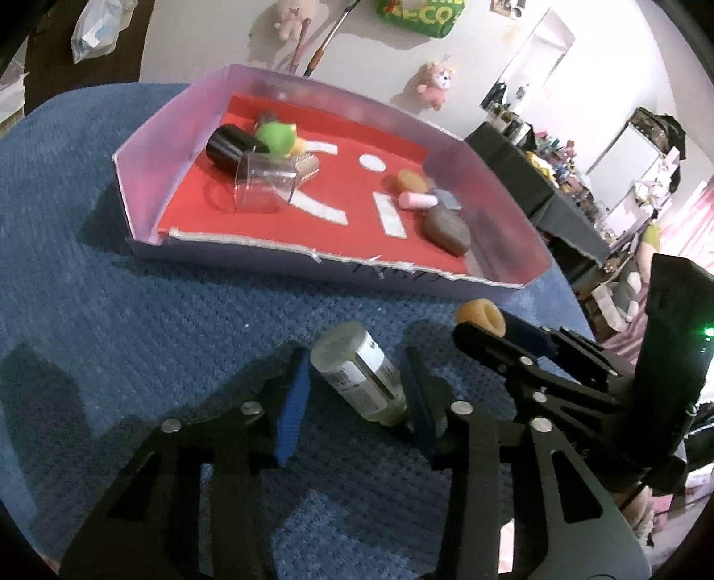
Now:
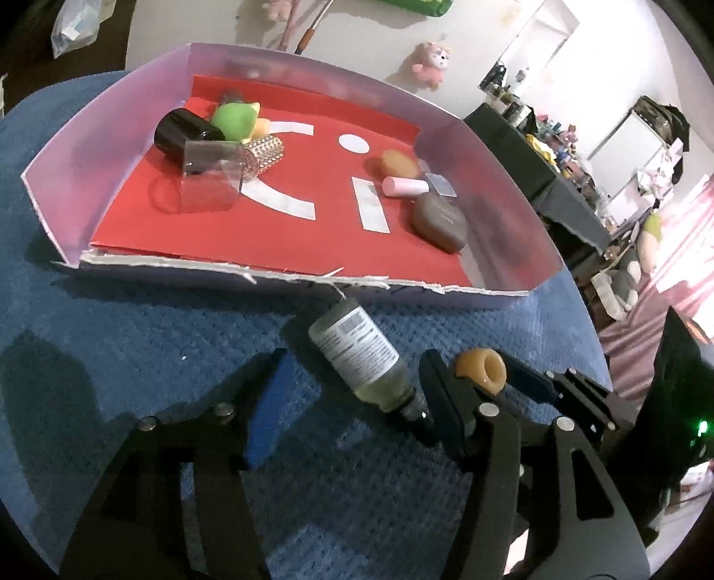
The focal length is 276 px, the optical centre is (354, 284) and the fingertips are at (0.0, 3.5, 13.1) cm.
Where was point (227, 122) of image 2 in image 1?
[272, 139]
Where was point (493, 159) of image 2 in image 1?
[492, 175]
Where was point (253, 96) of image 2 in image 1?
[286, 117]
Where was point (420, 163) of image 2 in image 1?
[429, 181]
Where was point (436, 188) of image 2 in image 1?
[444, 202]
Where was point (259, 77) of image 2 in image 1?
[288, 99]
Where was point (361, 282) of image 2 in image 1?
[394, 266]
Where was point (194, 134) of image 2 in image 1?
[241, 147]
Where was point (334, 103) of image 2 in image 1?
[352, 125]
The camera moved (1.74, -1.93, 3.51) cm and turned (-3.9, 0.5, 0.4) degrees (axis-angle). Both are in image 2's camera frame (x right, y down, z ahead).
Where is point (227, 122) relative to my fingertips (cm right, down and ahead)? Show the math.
In image 1: (272, 139)
Lens distortion: too large to triangulate
Estimated depth ≈ 15.2 cm
Right of the camera ≈ -8.8 cm
Down from the camera ≈ -11.2 cm
Offset = (right, down, depth) - fingertips = (-8.8, -11.2, 15.2) - (0.0, 3.5, 13.1) = (-8.8, -14.7, 2.1) cm
Between the fingers? no
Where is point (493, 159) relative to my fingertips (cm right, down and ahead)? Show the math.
In image 1: (492, 175)
Lens distortion: too large to triangulate
Estimated depth ≈ 22.9 cm
Right of the camera ≈ 13.9 cm
Down from the camera ≈ -12.5 cm
Offset = (right, down, depth) - fingertips = (13.9, -12.5, 22.9) - (0.0, 3.5, 13.1) = (13.9, -16.0, 9.8) cm
Between the fingers? no
